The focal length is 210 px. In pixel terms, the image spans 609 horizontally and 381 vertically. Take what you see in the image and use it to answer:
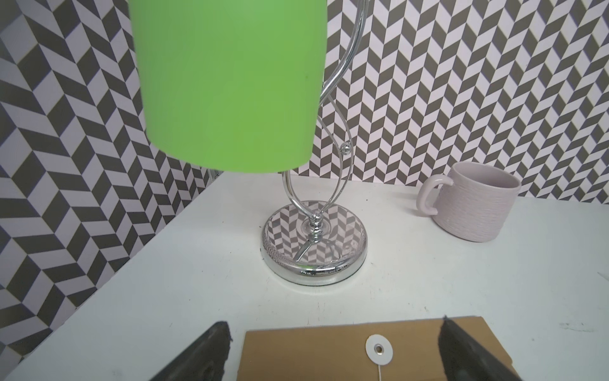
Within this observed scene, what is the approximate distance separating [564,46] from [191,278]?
2.132 feet

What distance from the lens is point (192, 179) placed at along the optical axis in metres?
0.439

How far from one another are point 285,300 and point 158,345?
0.398 feet

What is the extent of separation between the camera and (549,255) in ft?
1.055

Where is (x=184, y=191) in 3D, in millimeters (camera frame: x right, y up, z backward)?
(-276, 24, -421)

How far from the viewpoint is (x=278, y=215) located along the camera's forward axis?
1.072 feet

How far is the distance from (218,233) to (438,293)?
310mm

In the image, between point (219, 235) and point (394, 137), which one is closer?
point (219, 235)

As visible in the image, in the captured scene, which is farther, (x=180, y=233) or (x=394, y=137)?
(x=394, y=137)

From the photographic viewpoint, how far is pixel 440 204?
1.146ft

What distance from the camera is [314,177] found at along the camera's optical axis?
480 mm

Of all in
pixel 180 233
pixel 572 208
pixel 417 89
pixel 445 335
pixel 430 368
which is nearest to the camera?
pixel 445 335

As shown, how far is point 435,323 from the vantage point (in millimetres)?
226

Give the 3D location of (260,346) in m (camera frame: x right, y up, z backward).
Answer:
(-0.059, -0.124, -0.198)

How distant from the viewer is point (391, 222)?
364 millimetres

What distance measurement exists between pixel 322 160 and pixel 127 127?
0.333 meters

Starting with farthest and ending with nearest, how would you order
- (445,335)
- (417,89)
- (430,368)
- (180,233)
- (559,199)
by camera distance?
(559,199) > (417,89) > (180,233) > (430,368) > (445,335)

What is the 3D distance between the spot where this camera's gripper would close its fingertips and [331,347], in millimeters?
131

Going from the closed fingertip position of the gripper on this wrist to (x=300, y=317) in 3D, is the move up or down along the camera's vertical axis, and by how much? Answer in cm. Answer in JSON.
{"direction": "down", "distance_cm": 6.2}

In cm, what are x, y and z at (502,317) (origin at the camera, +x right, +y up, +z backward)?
(20.1, -11.8, -23.8)

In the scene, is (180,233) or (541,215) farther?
(541,215)

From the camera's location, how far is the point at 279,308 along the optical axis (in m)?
0.232

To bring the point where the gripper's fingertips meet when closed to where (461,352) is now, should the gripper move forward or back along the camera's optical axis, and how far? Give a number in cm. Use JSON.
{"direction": "back", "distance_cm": 2.2}

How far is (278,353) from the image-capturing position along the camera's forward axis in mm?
194

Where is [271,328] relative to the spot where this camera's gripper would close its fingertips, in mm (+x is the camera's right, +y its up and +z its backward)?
(-53, -66, -119)

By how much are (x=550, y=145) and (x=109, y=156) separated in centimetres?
75.5

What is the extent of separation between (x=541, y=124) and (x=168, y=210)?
72.0 cm
